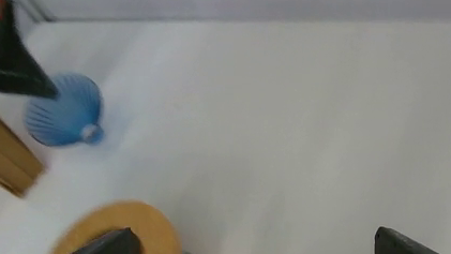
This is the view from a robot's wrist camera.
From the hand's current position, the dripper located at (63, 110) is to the left.
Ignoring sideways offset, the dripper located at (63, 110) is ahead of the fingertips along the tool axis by 317 mm.
